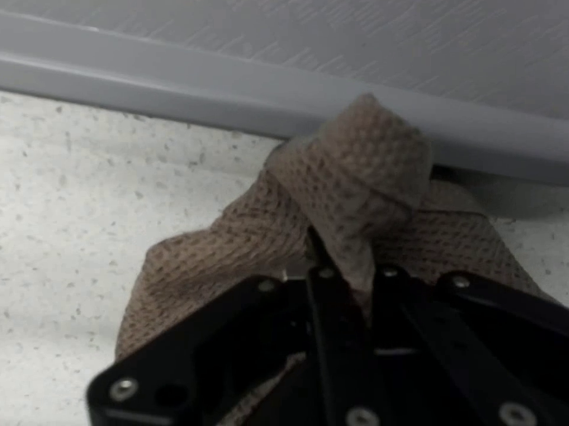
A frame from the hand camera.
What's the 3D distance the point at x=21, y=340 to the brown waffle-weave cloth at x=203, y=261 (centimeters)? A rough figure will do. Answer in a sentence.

The Euclidean distance from the point at x=21, y=340 to the brown waffle-weave cloth at x=203, y=261 measures 12 centimeters.

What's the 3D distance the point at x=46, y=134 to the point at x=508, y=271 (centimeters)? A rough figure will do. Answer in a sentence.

The Euclidean distance from the point at x=46, y=134 to the point at x=508, y=271 measures 17 centimeters.

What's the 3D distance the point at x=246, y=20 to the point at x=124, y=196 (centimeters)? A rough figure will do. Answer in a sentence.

The Euclidean distance from the point at x=246, y=20 to the point at x=124, y=196 measures 8 centimeters.

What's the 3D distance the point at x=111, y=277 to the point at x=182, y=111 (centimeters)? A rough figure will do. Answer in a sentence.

The Euclidean distance from the point at x=111, y=277 to the point at x=182, y=111 measures 9 centimeters.

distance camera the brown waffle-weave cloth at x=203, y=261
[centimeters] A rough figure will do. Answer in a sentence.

The camera is separated from the brown waffle-weave cloth at x=203, y=261 by 15 centimeters.

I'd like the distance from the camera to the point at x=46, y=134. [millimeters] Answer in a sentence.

Relative to the camera, the point at x=46, y=134 sits at a depth of 156 millimeters.

